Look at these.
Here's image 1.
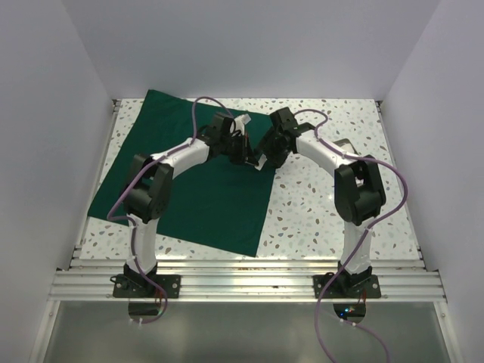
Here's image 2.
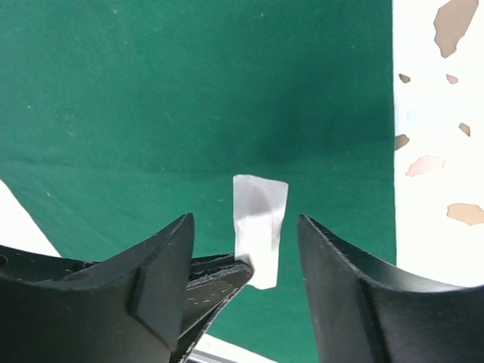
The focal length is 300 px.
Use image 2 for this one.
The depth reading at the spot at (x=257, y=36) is 163 mm.
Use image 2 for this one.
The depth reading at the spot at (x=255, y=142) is 206 mm.
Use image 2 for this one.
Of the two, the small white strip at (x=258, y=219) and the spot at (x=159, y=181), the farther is the spot at (x=159, y=181).
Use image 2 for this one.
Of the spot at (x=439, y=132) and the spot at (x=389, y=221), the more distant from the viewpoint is the spot at (x=389, y=221).
